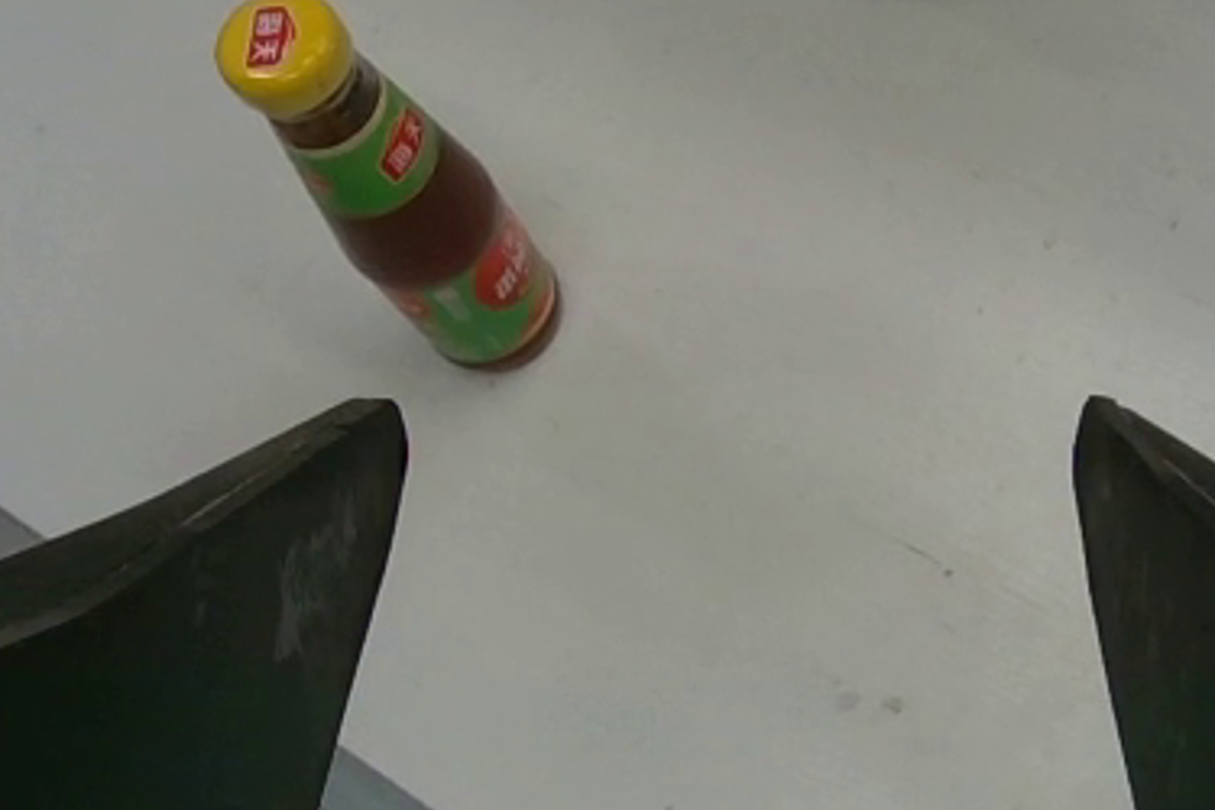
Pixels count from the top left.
For the yellow-capped bottle at (416, 215), the width is 4.4 cm.
